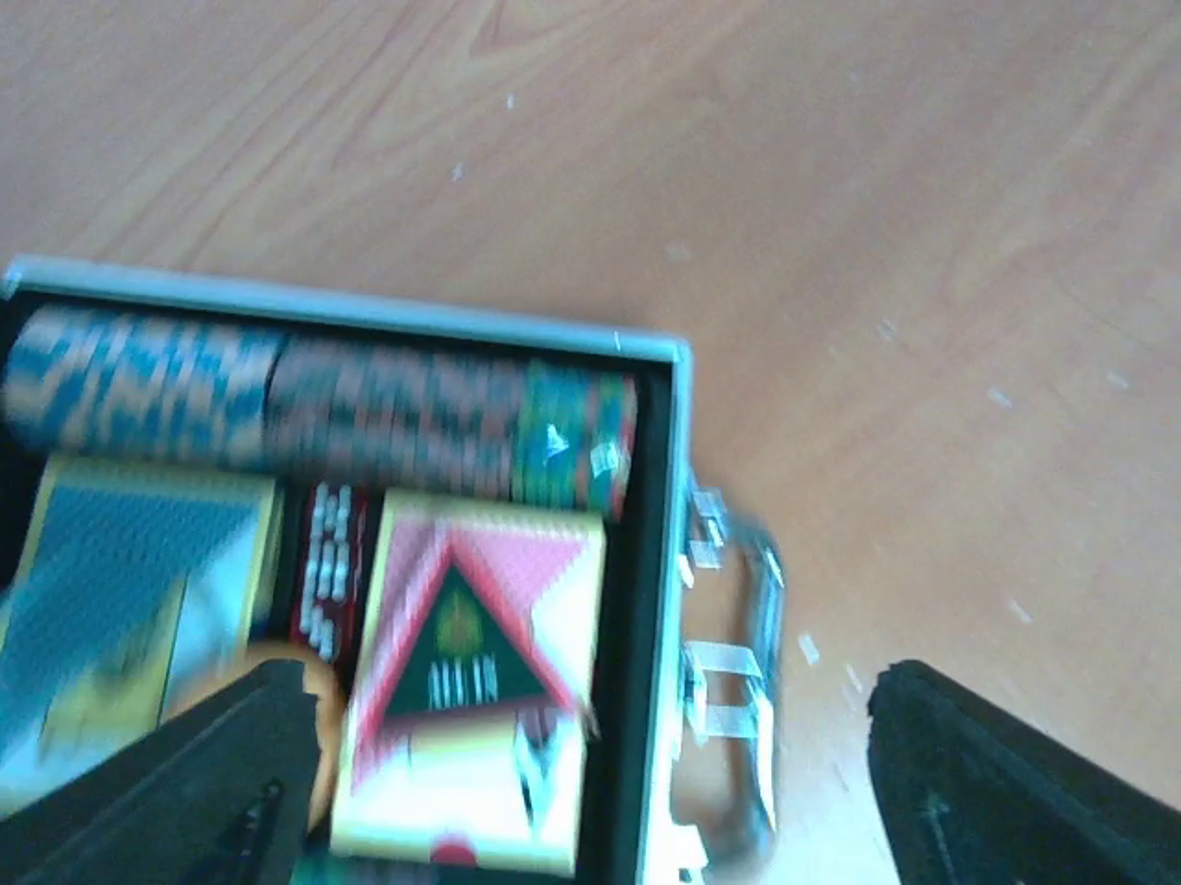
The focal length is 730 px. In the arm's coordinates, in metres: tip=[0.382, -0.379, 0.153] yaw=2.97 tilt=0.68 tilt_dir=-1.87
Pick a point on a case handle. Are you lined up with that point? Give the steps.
Case handle: pixel (744, 837)
Where the gripper would land if it went straight down: (556, 663)
Error right in the picture ≈ 0.059 m
Error up in the picture ≈ -0.053 m
Picture right, in the arm's axes = (cos(yaw), sin(yaw)) = (cos(2.97), sin(2.97)) = (-0.985, 0.171)
Picture up, in the arm's axes = (-sin(yaw), cos(yaw)) = (-0.171, -0.985)
Move = error right * picture right + error up * picture up = 0.059 * (-0.985, 0.171) + (-0.053) * (-0.171, -0.985) = (-0.049, 0.062) m
New position = tip + move = (0.382, -0.379) + (-0.049, 0.062) = (0.333, -0.317) m
Length of the move = sqrt((-0.049)^2 + 0.062^2) = 0.079 m
Lined up (within 0.02 m)? 0.079 >= 0.02, so no
